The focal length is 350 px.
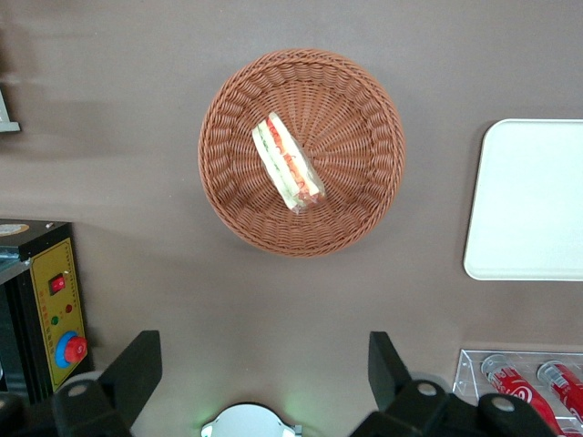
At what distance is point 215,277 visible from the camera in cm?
61.9

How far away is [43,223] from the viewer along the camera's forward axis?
57.3 centimetres

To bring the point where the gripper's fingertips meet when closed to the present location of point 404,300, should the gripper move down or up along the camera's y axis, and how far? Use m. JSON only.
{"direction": "down", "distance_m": 0.086}

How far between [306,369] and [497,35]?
2.077ft

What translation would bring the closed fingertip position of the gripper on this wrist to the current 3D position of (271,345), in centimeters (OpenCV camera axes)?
(-2.9, 17.6, 49.5)

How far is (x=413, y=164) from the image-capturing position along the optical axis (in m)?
0.56

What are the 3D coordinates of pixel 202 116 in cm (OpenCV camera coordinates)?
(-14.0, -16.4, 53.9)

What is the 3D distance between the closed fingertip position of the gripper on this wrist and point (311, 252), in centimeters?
38.6

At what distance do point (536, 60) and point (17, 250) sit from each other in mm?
781

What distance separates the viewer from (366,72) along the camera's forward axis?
1.528 ft

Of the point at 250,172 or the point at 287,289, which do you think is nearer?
the point at 250,172

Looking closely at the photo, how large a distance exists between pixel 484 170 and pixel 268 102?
35.3cm

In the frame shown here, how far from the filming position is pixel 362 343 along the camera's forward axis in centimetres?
65.5

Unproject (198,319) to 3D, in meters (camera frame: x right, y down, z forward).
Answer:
(-0.175, 0.175, 0.644)

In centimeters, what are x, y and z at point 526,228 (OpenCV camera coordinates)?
(38.6, 1.0, 58.4)

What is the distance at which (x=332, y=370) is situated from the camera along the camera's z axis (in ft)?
2.21

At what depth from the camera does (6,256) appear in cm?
48.4

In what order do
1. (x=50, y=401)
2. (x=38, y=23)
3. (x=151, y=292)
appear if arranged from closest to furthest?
(x=50, y=401), (x=38, y=23), (x=151, y=292)

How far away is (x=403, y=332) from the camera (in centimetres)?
64.7

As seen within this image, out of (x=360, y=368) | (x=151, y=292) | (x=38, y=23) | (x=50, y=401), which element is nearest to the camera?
(x=50, y=401)

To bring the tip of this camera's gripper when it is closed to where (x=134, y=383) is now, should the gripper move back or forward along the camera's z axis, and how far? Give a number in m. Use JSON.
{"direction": "back", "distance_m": 0.041}

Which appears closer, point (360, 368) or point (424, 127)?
point (424, 127)

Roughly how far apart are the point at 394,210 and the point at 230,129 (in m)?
0.29

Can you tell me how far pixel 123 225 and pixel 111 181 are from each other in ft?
0.25

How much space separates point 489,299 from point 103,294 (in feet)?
2.27

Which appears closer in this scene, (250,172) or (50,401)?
(50,401)

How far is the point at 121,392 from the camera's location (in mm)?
115
